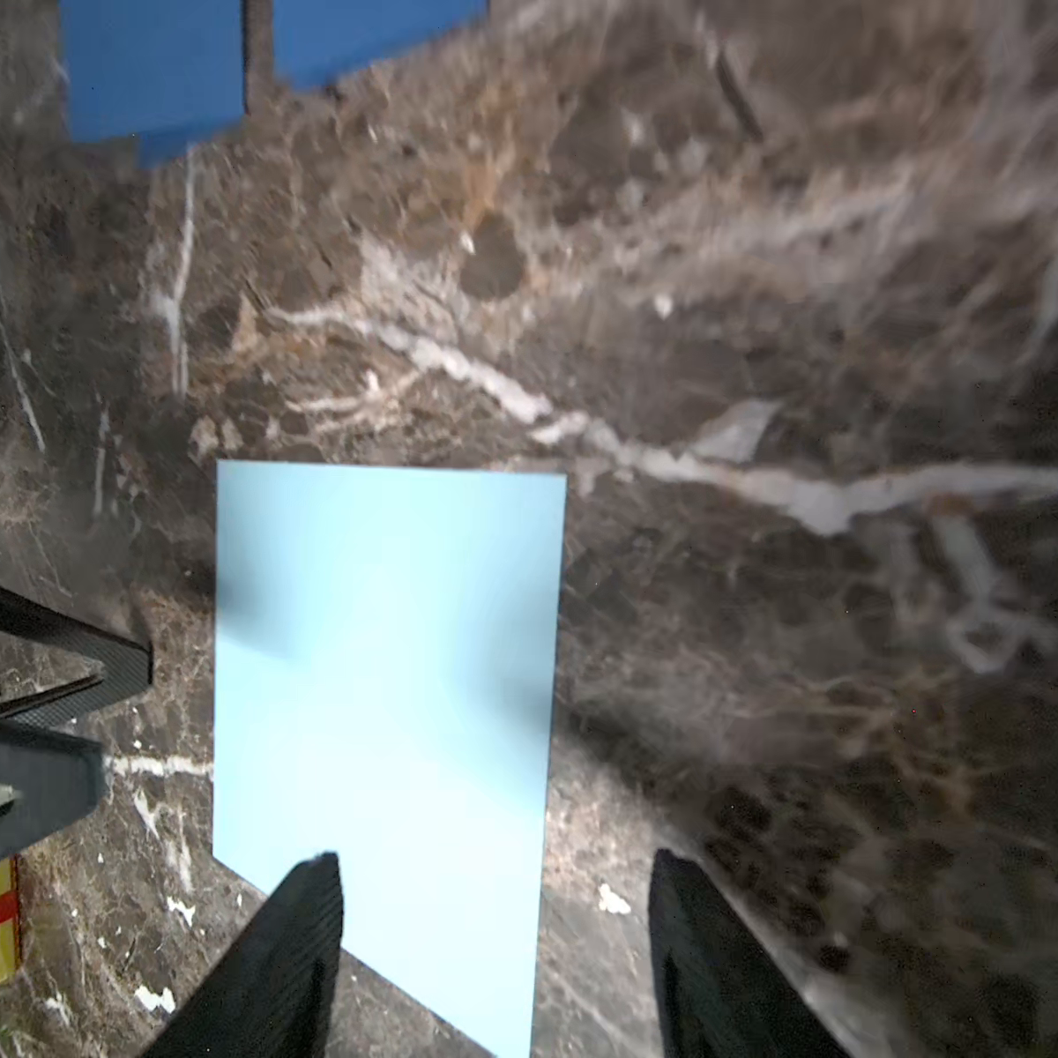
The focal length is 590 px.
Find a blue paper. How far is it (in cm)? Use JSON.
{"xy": [385, 575], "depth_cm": 14.6}
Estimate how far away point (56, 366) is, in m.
0.24
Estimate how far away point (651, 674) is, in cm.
10.9
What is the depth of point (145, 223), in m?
0.20
